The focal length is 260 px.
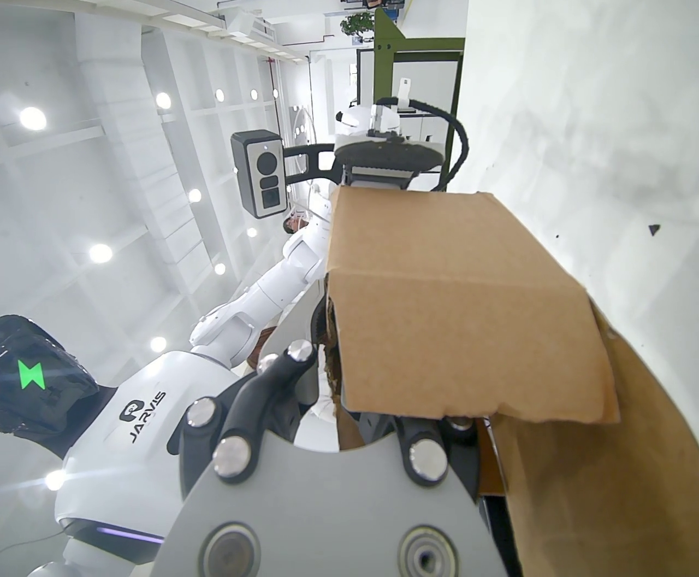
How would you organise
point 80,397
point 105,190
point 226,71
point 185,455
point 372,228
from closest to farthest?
point 185,455, point 372,228, point 80,397, point 105,190, point 226,71

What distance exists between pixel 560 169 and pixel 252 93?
696.3cm

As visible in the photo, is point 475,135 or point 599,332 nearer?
point 599,332

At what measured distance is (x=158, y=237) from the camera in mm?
4134

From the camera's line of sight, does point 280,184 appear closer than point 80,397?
Yes

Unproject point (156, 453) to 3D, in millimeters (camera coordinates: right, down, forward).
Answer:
(-245, 232, 314)

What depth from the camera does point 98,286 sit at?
3436 mm

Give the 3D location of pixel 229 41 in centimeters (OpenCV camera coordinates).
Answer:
(-216.4, -434.4, 457.2)

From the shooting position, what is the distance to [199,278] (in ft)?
15.61

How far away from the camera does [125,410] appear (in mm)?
341

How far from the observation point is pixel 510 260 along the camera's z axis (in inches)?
3.25

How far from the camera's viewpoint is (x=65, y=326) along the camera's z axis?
2964 mm

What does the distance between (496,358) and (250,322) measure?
57.0cm

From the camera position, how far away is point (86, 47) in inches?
111.09

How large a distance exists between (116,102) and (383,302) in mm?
5153

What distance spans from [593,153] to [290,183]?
0.848ft

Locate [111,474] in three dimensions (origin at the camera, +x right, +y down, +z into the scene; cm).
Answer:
(-29.0, 24.9, 28.8)

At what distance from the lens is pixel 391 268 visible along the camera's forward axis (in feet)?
0.25

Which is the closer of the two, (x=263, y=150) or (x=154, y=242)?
(x=263, y=150)

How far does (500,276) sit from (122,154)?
5.07 m

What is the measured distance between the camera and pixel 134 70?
3511mm

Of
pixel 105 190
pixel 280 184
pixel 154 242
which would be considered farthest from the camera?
pixel 154 242

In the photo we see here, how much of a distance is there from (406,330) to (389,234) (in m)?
0.04
